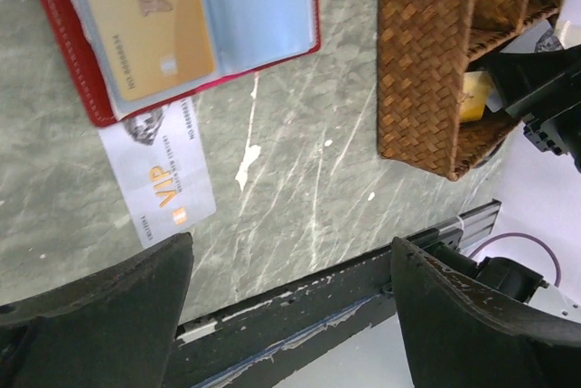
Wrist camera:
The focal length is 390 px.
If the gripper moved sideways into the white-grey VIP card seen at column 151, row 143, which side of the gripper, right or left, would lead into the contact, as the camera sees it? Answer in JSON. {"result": "left"}
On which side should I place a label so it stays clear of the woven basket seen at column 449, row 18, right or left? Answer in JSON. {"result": "left"}
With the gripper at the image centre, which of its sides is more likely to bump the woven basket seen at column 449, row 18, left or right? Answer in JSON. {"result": "right"}
